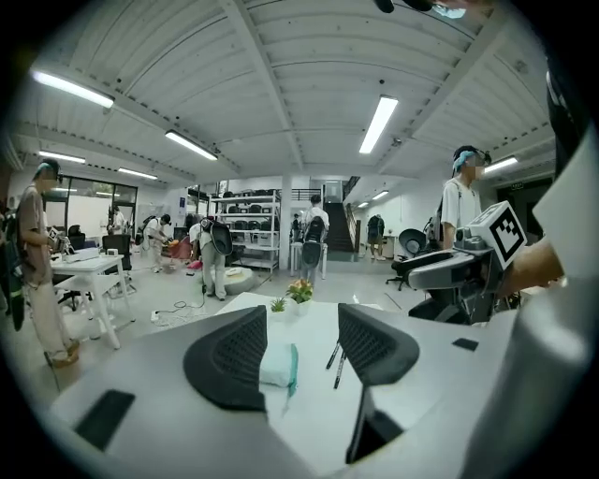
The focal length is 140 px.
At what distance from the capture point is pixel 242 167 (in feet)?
11.856

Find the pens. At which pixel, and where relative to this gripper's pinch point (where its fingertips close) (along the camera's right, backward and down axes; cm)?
(331, 359), offset (7.6, -20.3, 27.7)

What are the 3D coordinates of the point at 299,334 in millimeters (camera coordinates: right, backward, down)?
(-3, -424, 322)

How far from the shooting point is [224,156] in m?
2.930

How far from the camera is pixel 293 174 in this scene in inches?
136.78

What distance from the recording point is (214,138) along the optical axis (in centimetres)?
218.6

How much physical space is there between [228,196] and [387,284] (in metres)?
4.347

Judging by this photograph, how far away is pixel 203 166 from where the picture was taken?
3.206 meters

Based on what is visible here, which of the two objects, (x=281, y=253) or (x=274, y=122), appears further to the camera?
(x=281, y=253)

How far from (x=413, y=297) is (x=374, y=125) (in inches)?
108.34

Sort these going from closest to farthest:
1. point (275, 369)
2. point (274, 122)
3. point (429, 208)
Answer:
point (275, 369)
point (274, 122)
point (429, 208)

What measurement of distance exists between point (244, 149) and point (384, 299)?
4.031m

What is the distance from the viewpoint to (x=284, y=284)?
8.720 ft

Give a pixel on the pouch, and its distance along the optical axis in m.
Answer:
(279,365), 0.292 m

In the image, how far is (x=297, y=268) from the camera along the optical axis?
3.328 meters

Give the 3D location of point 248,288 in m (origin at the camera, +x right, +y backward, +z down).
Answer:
(-0.898, -2.272, 0.852)

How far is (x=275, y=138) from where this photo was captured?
2383 mm

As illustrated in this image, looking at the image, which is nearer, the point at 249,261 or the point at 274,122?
the point at 274,122

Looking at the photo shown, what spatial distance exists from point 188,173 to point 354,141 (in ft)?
15.496
